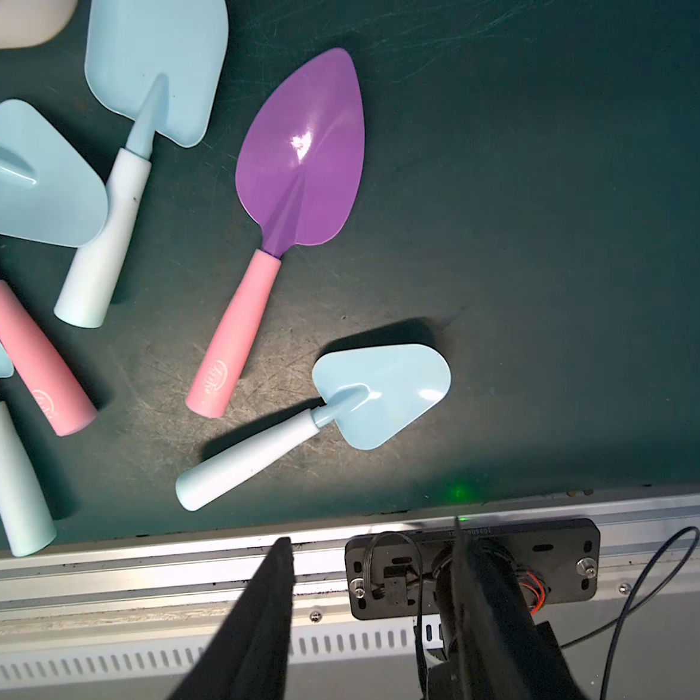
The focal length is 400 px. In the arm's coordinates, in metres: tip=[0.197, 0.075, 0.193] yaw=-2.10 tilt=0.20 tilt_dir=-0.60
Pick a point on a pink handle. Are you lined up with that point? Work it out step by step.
Pink handle: pixel (211, 392)
Where the gripper would land: (363, 347)
Error right in the picture ≈ -0.094 m
Error up in the picture ≈ -0.020 m
Picture right, in the arm's axes = (cos(yaw), sin(yaw)) = (cos(-2.10), sin(-2.10)) = (-0.505, -0.863)
Picture up, in the arm's axes = (-sin(yaw), cos(yaw)) = (0.863, -0.505)
Move = error right · picture right + error up · picture up = -0.094 · (-0.505, -0.863) + (-0.020) · (0.863, -0.505) = (0.030, 0.091) m
New position = tip + move = (0.197, 0.075) + (0.030, 0.091) = (0.227, 0.166) m
Length of the move = √(0.030² + 0.091²) = 0.096 m
Lined up (within 0.02 m)? 0.096 ≥ 0.02, so no
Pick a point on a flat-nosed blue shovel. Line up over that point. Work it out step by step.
Flat-nosed blue shovel: pixel (378, 384)
Where the gripper would land: (363, 347)
Error right in the picture ≈ 0.010 m
Error up in the picture ≈ -0.023 m
Picture right, in the arm's axes = (cos(yaw), sin(yaw)) = (cos(-2.10), sin(-2.10)) = (-0.505, -0.863)
Picture up, in the arm's axes = (-sin(yaw), cos(yaw)) = (0.863, -0.505)
Move = error right · picture right + error up · picture up = 0.010 · (-0.505, -0.863) + (-0.023) · (0.863, -0.505) = (-0.025, 0.003) m
New position = tip + move = (0.197, 0.075) + (-0.025, 0.003) = (0.172, 0.078) m
Length of the move = √((-0.025)² + 0.003²) = 0.025 m
Already lined up (within 0.02 m)? 0.025 ≥ 0.02, so no
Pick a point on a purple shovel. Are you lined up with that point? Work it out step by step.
Purple shovel: pixel (303, 147)
Where the gripper would land: (363, 347)
Error right in the picture ≈ -0.037 m
Error up in the picture ≈ 0.114 m
Picture right, in the arm's axes = (cos(yaw), sin(yaw)) = (cos(-2.10), sin(-2.10)) = (-0.505, -0.863)
Picture up, in the arm's axes = (-sin(yaw), cos(yaw)) = (0.863, -0.505)
Move = error right · picture right + error up · picture up = -0.037 · (-0.505, -0.863) + 0.114 · (0.863, -0.505) = (0.117, -0.026) m
New position = tip + move = (0.197, 0.075) + (0.117, -0.026) = (0.314, 0.049) m
Length of the move = √(0.117² + (-0.026)²) = 0.120 m
Lined up (within 0.02 m)? 0.120 ≥ 0.02, so no
